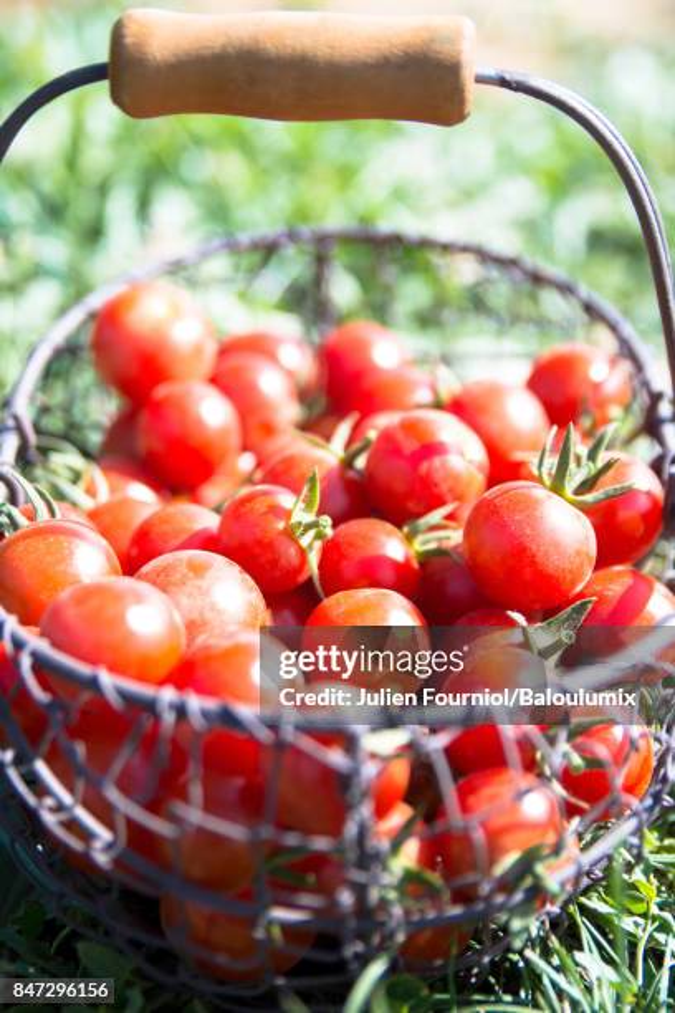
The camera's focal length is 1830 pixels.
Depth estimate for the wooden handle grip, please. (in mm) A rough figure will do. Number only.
434
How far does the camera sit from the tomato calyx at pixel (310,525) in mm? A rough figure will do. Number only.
445
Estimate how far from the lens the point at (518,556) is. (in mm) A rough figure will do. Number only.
432
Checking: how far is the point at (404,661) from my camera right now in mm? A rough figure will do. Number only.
429
